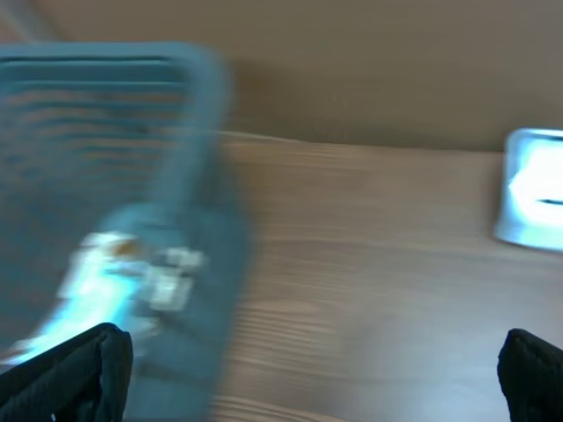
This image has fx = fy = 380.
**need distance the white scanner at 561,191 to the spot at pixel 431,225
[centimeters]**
It's about 15 centimeters.

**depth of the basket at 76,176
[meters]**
Around 0.50 meters.

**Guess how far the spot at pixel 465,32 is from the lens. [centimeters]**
Around 40 centimeters.

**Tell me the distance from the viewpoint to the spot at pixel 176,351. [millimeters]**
Close to 313 millimeters.

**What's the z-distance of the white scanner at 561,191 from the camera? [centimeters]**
The camera is 41 centimeters from the white scanner at 561,191.

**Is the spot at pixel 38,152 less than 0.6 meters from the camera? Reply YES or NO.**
YES

